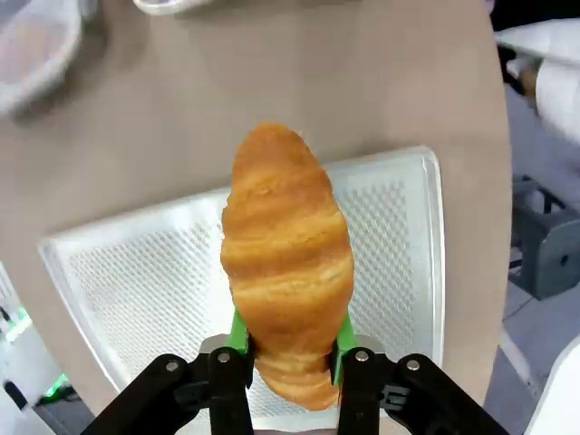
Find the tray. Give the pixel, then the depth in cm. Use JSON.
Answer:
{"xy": [137, 272], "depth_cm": 30.3}

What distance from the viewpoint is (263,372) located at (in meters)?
0.133

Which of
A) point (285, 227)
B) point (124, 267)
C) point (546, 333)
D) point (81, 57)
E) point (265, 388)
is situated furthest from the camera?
point (546, 333)

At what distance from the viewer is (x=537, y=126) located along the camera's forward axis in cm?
105.9

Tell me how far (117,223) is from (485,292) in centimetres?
37.9

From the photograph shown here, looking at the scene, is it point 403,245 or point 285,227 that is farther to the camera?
point 403,245

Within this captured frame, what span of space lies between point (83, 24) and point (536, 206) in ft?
4.935

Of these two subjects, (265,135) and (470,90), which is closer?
(265,135)

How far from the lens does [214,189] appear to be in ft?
0.881

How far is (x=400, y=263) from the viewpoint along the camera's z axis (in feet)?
0.954

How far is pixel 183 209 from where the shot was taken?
27.9 cm

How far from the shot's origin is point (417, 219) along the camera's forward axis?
0.901 ft

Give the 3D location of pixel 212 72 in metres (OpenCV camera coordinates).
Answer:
(-0.062, -0.121, 0.239)

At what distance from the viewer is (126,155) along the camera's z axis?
0.867 feet

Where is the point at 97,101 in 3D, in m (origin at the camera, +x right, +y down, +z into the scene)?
(-0.174, -0.110, 0.247)

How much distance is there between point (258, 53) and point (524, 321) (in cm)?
178.6

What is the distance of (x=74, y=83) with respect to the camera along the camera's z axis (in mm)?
241

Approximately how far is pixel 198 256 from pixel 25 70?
27.1 cm

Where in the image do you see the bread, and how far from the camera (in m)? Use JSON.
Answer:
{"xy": [289, 263], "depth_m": 0.110}
